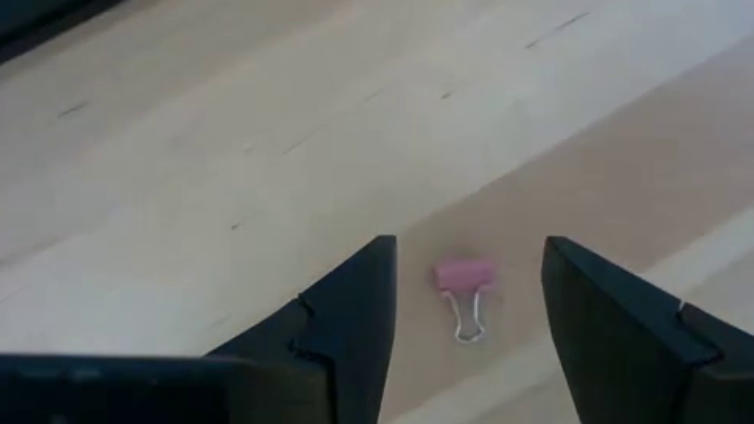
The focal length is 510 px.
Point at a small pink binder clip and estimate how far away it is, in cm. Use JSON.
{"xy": [465, 275], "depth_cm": 15.2}
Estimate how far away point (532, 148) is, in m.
0.154
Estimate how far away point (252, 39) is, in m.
0.146
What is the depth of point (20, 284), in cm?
14.0
